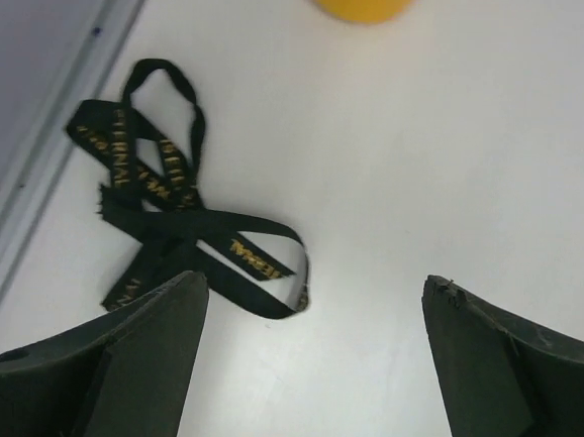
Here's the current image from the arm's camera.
**What is the remaining forward travel for the fingers to reach the black ribbon?**
around 18.3 cm

**From the wrist camera view, is the black ribbon on the gripper's left side? (yes/no)**
yes

